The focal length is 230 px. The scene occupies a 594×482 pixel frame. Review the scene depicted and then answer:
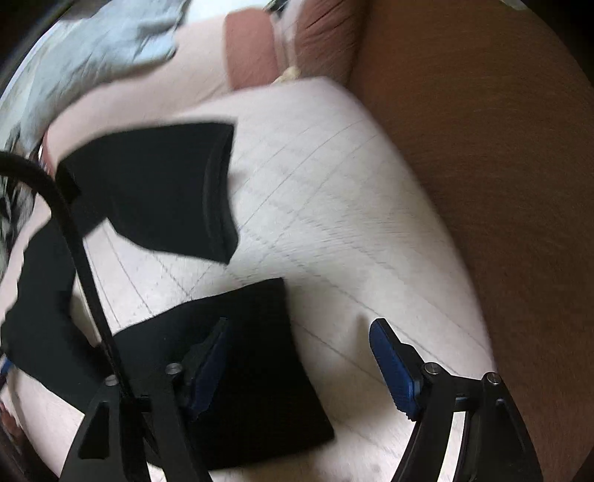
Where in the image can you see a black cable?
(67, 230)

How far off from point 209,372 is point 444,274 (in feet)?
0.624

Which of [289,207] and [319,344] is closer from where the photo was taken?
[319,344]

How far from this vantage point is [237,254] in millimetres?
188

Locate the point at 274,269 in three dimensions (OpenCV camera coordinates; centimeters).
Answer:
(-1.8, 0.5, 18.0)

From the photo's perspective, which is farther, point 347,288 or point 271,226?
point 271,226

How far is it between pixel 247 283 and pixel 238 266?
1.7cm

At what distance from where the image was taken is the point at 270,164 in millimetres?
238

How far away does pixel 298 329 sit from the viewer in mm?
159

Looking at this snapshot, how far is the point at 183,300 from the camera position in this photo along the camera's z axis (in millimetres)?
172

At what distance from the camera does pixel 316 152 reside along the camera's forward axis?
246 millimetres

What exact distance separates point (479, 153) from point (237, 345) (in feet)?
0.806

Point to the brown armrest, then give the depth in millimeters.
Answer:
(483, 167), 128 millimeters

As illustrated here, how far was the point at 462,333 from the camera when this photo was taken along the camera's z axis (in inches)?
5.76

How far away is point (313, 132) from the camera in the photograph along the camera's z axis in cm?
26.8

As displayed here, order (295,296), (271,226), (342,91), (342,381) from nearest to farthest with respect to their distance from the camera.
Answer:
(342,381), (295,296), (271,226), (342,91)

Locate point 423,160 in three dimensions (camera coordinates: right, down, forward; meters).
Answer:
(0.137, -0.112, 0.204)

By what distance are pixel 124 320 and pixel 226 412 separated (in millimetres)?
128

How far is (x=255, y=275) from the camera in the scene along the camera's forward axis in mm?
179
